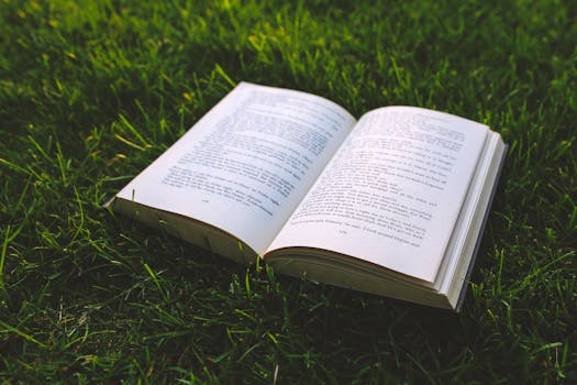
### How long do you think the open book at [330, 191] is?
25.8 cm

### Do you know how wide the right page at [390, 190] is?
11.3 cm

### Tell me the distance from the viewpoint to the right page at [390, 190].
59.0 cm

